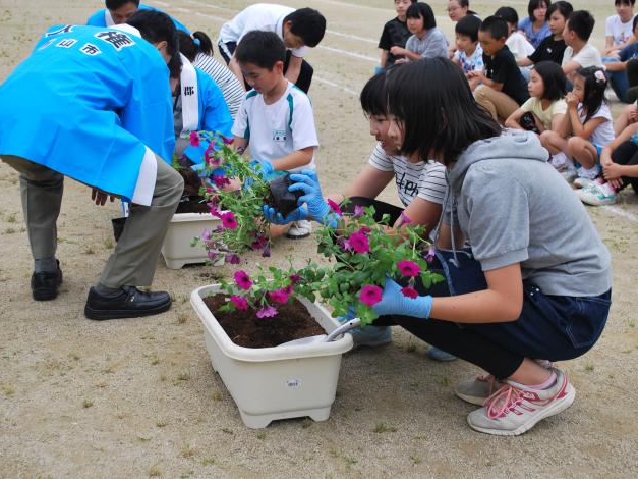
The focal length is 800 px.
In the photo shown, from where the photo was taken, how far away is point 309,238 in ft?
15.3

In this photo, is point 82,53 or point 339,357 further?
point 82,53

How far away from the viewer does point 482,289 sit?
8.45 feet

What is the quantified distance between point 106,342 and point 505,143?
71.4 inches

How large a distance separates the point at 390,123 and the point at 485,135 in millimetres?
301

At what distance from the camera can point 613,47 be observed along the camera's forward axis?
9.52m

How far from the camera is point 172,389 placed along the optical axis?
292cm

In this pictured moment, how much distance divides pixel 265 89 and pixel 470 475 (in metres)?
2.48

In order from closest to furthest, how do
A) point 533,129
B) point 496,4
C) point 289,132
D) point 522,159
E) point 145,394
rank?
point 522,159, point 145,394, point 289,132, point 533,129, point 496,4

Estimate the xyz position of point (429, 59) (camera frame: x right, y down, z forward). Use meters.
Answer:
(0.34, -0.54, 2.43)

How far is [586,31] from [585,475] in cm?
602

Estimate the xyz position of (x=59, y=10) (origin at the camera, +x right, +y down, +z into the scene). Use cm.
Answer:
(-533, -470, 1640)

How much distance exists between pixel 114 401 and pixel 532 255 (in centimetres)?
152

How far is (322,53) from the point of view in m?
12.0

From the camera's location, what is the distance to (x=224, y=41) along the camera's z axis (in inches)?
256

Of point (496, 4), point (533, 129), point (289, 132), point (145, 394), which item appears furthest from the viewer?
point (496, 4)

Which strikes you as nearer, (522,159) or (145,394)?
(522,159)

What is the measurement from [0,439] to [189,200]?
1.91 metres

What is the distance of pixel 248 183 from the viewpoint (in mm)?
3079

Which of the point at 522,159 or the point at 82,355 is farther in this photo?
the point at 82,355

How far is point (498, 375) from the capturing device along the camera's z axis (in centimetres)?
267

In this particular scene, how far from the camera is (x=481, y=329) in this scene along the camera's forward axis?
8.41 feet

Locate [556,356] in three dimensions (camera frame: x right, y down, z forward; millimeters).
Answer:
(772, 380, 2616)
